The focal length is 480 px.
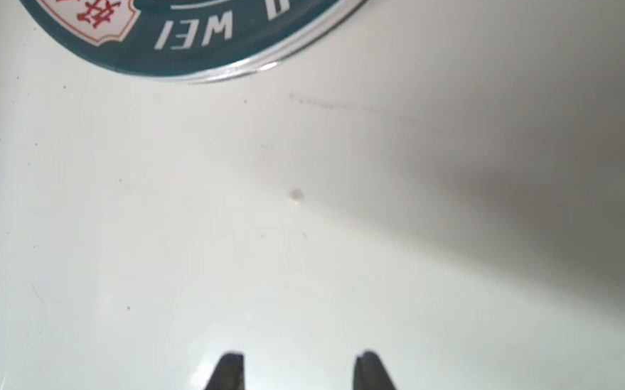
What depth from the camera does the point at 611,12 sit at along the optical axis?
0.130 meters

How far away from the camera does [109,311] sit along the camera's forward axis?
7.58 inches

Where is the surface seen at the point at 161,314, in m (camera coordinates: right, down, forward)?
(-0.056, 0.040, 0.185)

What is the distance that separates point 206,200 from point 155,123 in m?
0.035

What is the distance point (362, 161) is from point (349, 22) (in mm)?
43

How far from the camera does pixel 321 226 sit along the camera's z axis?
0.163 m

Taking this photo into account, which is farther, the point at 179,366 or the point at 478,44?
the point at 179,366

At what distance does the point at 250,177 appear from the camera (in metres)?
0.169

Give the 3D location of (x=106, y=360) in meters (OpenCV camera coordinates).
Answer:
(-0.080, 0.058, 0.195)

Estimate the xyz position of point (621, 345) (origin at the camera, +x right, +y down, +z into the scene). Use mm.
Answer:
(83, 36, 140)

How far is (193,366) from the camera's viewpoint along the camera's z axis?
0.183m

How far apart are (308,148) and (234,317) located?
2.43 inches

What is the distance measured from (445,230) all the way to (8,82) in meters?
0.191

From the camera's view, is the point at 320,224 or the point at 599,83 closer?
the point at 599,83

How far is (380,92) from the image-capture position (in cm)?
15.2

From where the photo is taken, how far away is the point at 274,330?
0.564ft

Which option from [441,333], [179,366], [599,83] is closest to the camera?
[599,83]

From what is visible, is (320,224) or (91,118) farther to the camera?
(91,118)

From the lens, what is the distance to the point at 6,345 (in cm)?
21.3

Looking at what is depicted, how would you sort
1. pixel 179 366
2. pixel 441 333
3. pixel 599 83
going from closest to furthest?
1. pixel 599 83
2. pixel 441 333
3. pixel 179 366

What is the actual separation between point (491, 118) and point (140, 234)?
5.15 inches

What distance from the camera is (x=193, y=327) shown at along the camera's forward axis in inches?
7.14

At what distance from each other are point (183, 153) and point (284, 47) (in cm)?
6.6
